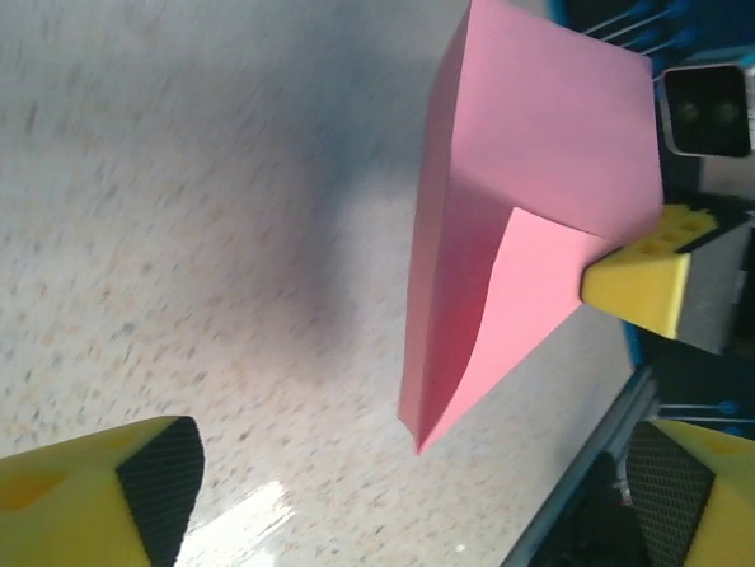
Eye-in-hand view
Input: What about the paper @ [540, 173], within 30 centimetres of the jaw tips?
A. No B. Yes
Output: B
